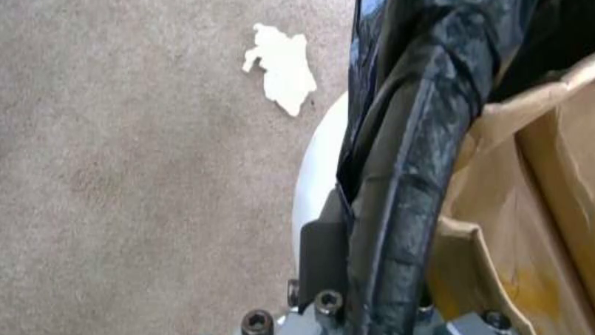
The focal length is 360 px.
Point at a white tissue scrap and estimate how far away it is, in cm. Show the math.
Pixel: (288, 80)
Edge pixels: (246, 59), (314, 80)
Apparent span = sqrt((314 - 246)**2 + (80 - 59)**2) = 71 px
Real span ~ 10.4 cm
Distance = focal length * real span / apparent span = 360 * 10.4 / 71 = 52.7 cm
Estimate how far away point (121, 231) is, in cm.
40.2
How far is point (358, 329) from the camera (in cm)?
7.6
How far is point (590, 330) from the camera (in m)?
0.133
